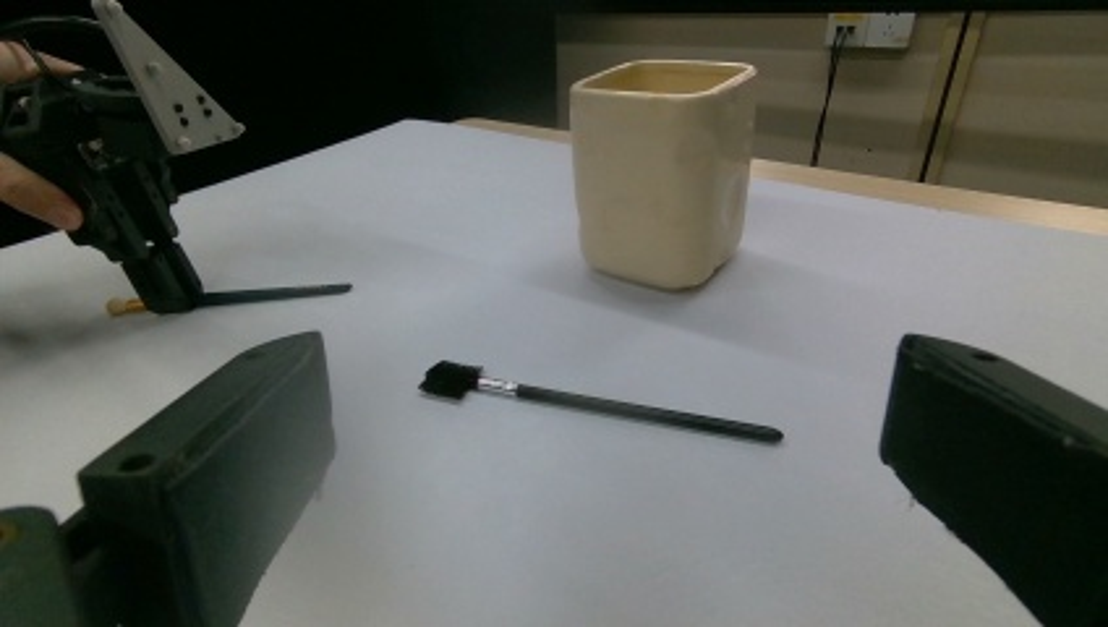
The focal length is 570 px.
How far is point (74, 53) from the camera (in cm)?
64.7
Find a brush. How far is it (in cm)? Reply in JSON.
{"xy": [450, 377], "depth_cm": 27.5}
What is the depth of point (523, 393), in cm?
26.2
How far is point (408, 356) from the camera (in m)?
0.30
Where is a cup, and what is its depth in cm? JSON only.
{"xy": [659, 111], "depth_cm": 26.7}
